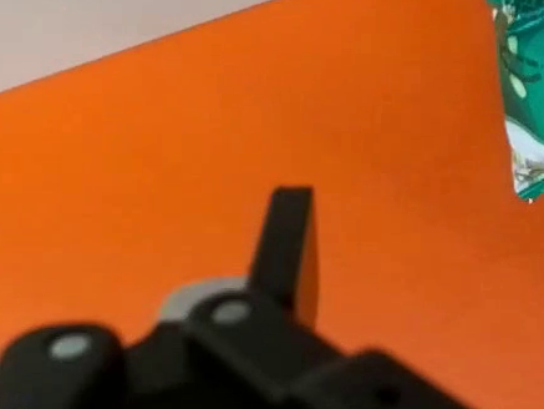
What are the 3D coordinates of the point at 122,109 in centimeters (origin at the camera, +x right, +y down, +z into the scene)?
(-6.5, -4.3, 41.4)

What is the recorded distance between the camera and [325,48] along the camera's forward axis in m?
0.37

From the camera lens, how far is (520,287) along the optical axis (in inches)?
12.68

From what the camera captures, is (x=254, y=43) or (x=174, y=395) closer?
(x=174, y=395)

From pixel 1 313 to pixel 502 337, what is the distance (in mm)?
234

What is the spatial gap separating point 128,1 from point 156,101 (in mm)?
55

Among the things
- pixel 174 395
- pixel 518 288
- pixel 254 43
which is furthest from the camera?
pixel 254 43

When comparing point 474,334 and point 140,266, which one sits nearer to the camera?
point 474,334

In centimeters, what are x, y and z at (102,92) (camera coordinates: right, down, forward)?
(-7.5, -5.1, 42.0)

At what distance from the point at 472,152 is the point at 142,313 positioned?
0.16 metres

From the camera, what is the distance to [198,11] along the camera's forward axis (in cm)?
38.1

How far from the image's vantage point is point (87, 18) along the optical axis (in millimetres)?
372

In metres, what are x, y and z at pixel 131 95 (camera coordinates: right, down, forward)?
(-0.061, -0.049, 0.412)

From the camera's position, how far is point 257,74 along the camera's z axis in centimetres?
38.2

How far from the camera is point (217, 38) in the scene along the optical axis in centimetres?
39.2

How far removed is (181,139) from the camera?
0.40 metres

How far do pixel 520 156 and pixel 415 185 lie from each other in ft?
0.23

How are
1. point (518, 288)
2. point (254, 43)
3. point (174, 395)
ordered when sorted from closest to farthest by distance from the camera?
point (174, 395), point (518, 288), point (254, 43)

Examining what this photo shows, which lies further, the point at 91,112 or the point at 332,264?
the point at 91,112

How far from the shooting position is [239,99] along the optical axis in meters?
0.39

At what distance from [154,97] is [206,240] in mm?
68

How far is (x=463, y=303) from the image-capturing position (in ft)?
1.09

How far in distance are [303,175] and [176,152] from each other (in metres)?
0.06
